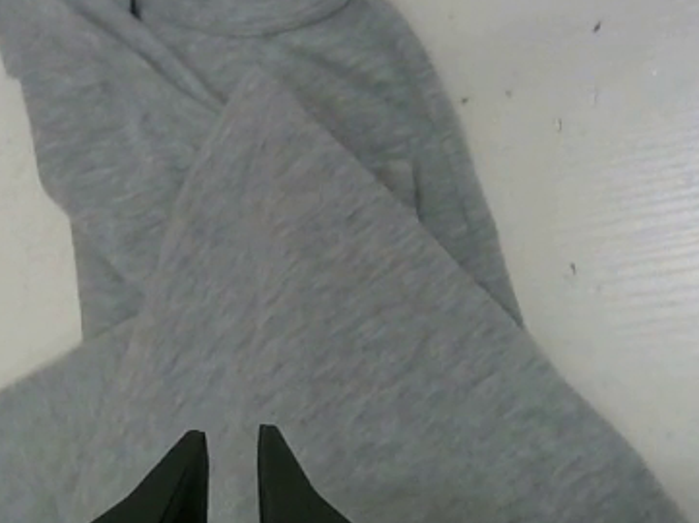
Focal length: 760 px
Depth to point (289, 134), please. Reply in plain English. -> 27.9 cm, roughly.
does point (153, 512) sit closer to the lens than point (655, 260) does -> yes
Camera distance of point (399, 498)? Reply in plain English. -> Point (399, 498) sits about 24.6 cm away.
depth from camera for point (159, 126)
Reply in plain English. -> Point (159, 126) sits about 31.0 cm away.
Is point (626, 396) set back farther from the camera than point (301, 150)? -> no
